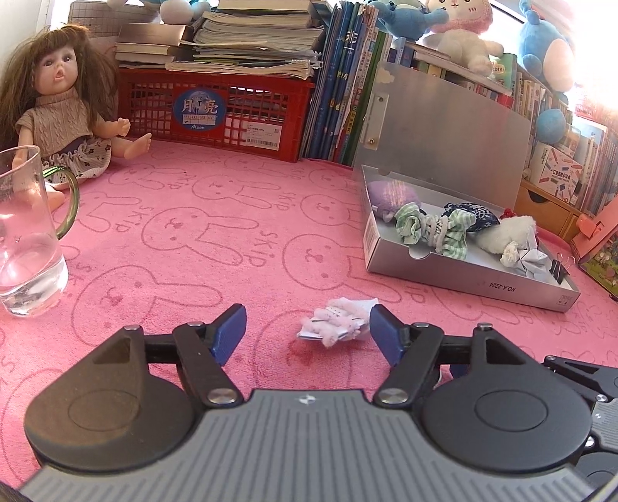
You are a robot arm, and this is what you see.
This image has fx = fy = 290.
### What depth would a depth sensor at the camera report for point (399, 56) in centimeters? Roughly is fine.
40 centimetres.

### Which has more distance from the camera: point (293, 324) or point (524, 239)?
Point (524, 239).

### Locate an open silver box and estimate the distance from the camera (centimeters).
(471, 275), 24 centimetres

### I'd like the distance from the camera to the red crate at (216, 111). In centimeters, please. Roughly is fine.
44 centimetres.

